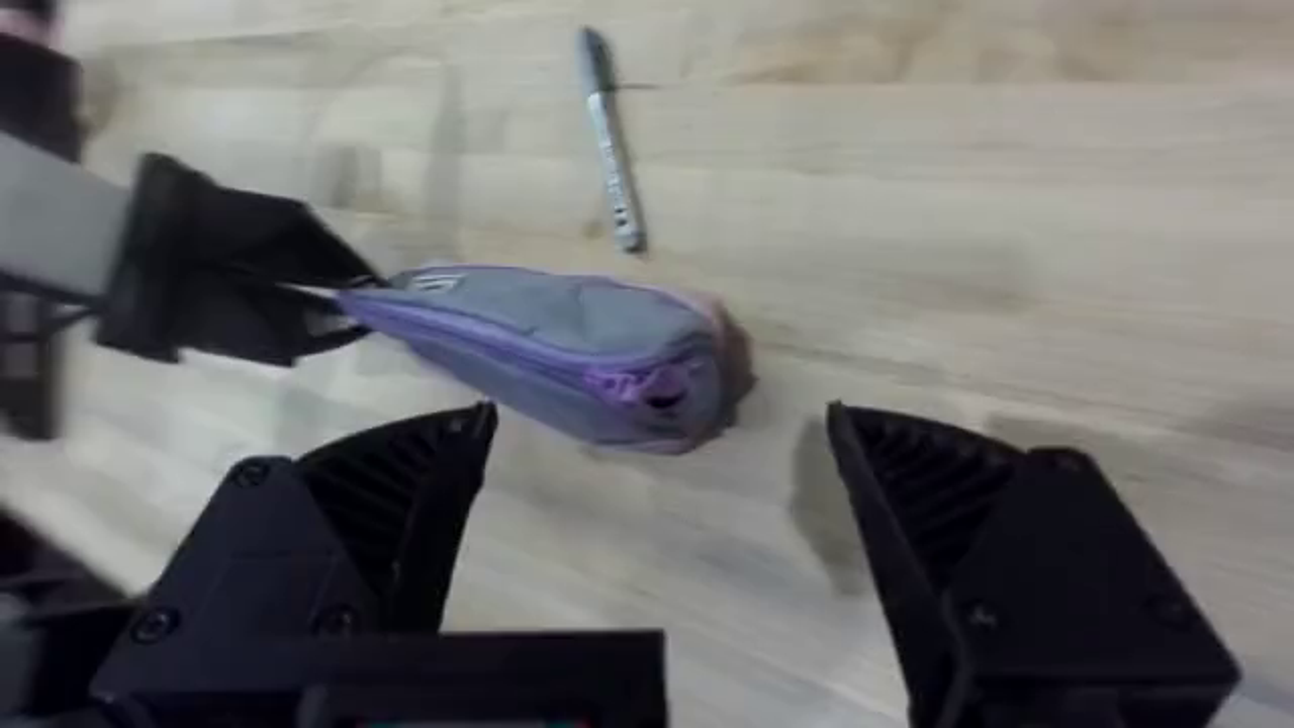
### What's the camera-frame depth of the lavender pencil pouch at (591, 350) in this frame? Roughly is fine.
32 centimetres

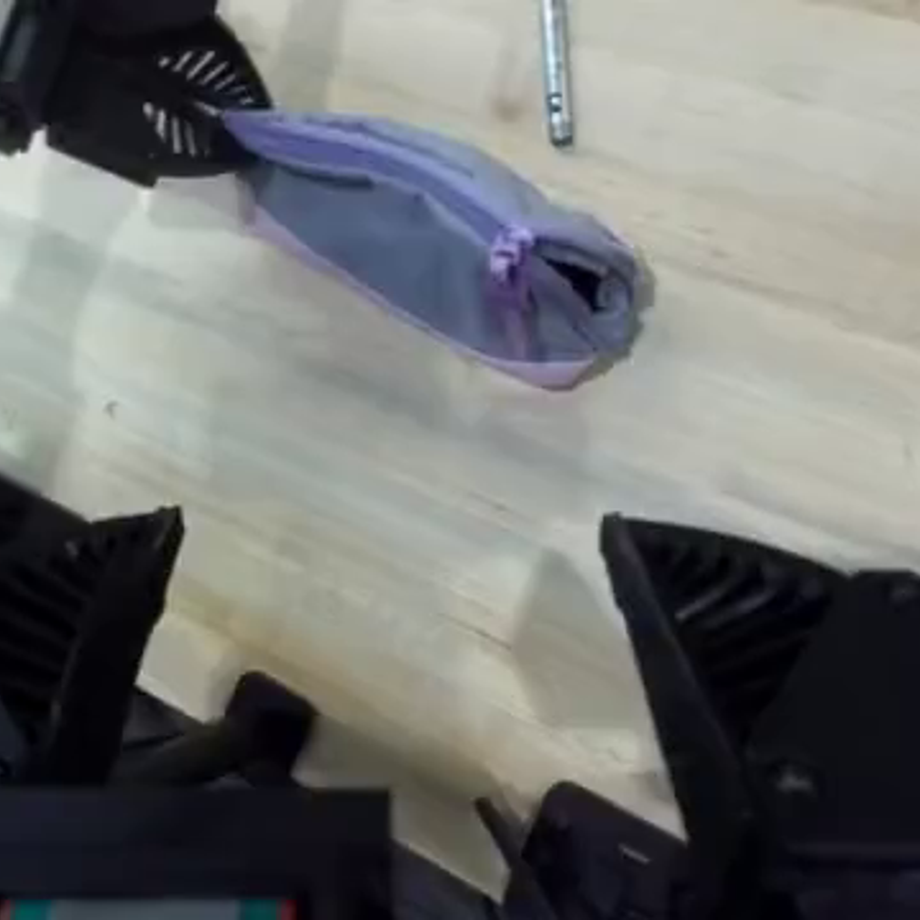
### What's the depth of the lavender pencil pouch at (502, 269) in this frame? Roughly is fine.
38 centimetres

